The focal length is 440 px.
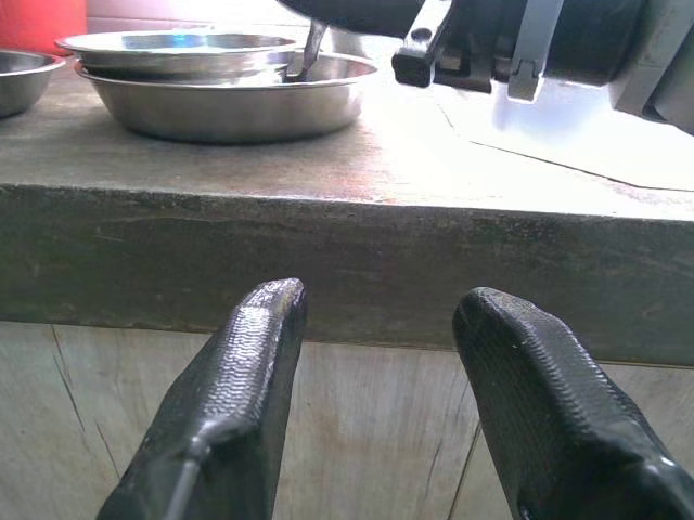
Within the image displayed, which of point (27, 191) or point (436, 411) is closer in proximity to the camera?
point (27, 191)

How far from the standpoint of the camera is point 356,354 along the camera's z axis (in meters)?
0.25

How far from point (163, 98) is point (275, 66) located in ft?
0.24

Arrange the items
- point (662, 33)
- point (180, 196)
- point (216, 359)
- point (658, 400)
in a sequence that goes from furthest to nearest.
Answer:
point (658, 400) → point (180, 196) → point (662, 33) → point (216, 359)

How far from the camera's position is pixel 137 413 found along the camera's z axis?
0.29 meters

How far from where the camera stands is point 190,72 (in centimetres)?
23.6

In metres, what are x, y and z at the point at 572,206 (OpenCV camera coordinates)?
(0.092, -0.021, 0.186)

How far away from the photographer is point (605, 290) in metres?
0.20

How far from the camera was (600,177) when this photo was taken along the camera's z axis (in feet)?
0.73

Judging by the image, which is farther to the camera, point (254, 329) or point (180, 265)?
point (180, 265)

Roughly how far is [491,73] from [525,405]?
0.15m

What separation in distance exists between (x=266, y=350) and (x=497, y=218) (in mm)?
138

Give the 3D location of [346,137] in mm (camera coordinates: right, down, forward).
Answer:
(-4, -73, 270)

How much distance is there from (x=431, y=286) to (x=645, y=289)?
0.10 m

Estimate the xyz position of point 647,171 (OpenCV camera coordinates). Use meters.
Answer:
(0.151, -0.043, 0.225)

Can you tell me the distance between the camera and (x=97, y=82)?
0.783 feet

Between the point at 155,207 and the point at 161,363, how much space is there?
0.12 metres

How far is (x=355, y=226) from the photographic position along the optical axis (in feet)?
0.61

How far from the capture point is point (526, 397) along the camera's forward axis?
0.222ft

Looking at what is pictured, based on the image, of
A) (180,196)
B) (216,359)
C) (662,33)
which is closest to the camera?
(216,359)

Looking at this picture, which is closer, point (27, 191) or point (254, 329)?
point (254, 329)

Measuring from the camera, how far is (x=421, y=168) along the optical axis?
224 millimetres

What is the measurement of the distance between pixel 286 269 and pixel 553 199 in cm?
12.1
